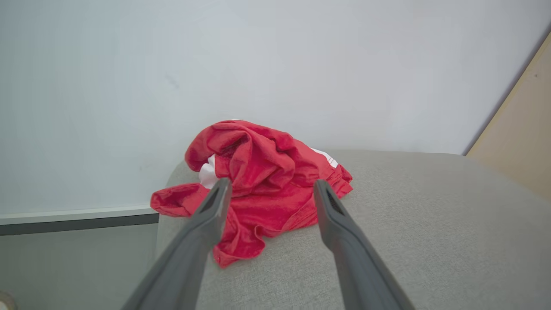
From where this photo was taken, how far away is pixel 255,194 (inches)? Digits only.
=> 9.8
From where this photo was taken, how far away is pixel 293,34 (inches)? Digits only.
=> 18.6
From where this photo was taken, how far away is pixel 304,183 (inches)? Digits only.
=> 10.7
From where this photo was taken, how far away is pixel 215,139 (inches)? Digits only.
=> 9.5
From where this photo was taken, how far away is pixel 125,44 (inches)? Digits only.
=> 15.4
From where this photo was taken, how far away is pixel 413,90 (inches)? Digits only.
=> 26.6
